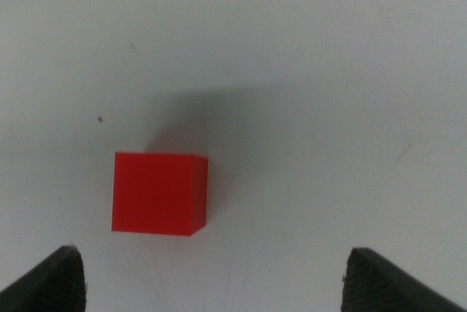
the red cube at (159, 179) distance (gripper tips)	12.8 cm
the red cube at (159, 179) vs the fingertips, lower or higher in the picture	higher
